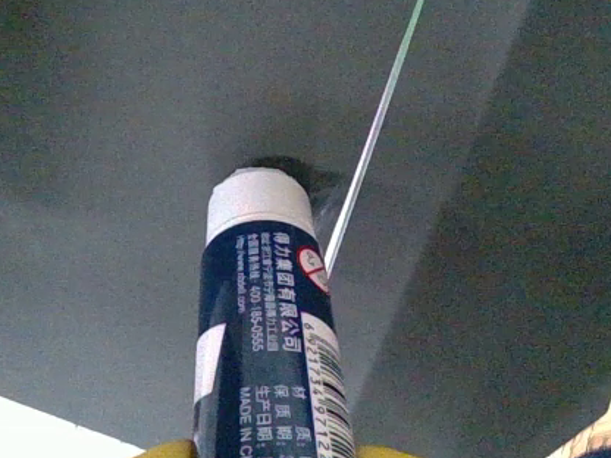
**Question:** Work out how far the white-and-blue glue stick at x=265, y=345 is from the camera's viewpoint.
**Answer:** Around 8.8cm.

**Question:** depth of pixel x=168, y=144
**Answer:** About 13.2cm from the camera.

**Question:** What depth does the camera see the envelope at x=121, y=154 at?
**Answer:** Around 13.5cm.

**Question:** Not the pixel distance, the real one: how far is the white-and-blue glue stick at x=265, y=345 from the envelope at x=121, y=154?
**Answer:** About 7.0cm apart.

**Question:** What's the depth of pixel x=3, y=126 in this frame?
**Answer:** That's 13.7cm.

